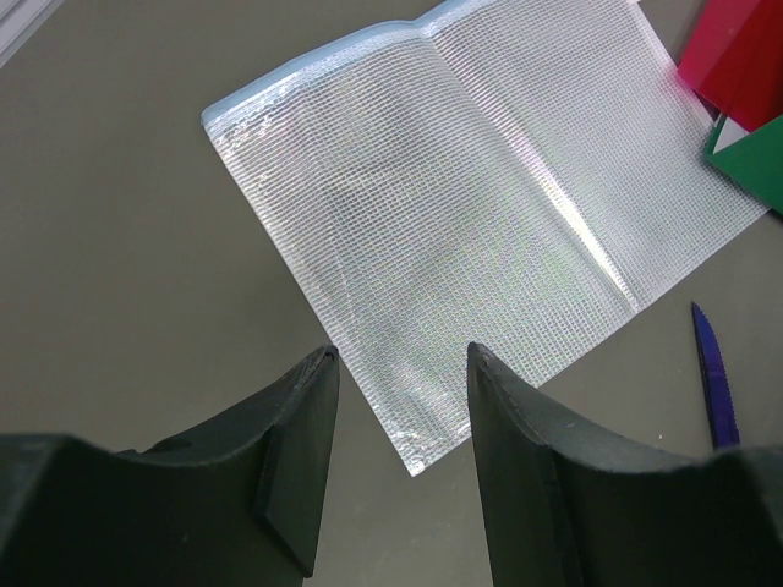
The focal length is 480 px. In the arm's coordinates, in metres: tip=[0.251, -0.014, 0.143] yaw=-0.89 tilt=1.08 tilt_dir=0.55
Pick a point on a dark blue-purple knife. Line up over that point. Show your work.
Dark blue-purple knife: at (713, 373)
Where the gripper would land: (350, 369)
Error right in the image: about 0.244 m
Error up in the image: about -0.002 m
Image right, in the arm's axes = (cos(yaw), sin(yaw)) = (cos(-0.89), sin(-0.89)) = (0.629, -0.777)
Image up, in the arm's axes = (-sin(yaw), cos(yaw)) = (0.777, 0.629)
Move = error right * image right + error up * image up = 0.244 * (0.629, -0.777) + (-0.002) * (0.777, 0.629) = (0.152, -0.191) m
New position = tip + move = (0.251, -0.014) + (0.152, -0.191) = (0.403, -0.205) m
Length of the move = sqrt(0.152^2 + (-0.191)^2) = 0.244 m
Lined up to begin with (within 0.02 m)? 0.244 >= 0.02, so no
